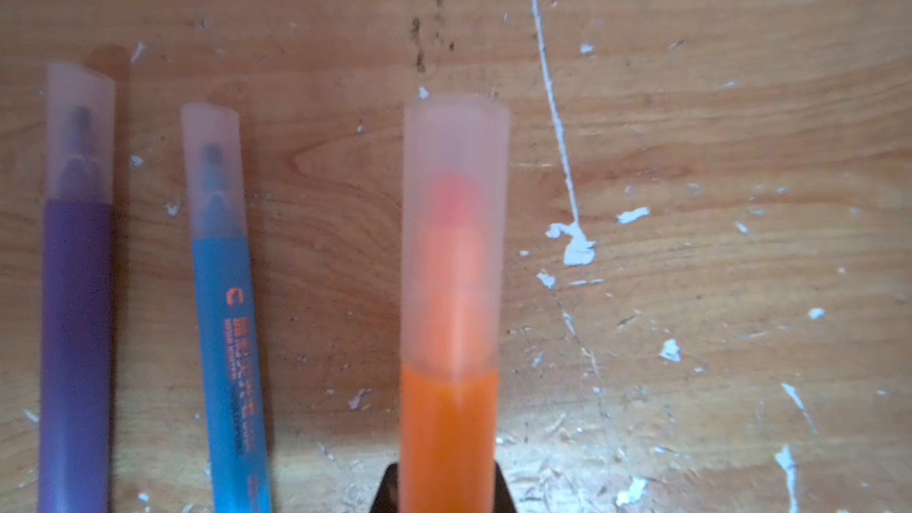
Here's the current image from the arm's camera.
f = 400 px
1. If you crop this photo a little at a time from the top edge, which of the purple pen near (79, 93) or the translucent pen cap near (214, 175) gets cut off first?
the purple pen
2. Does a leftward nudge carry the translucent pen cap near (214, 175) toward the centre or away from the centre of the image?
away from the centre
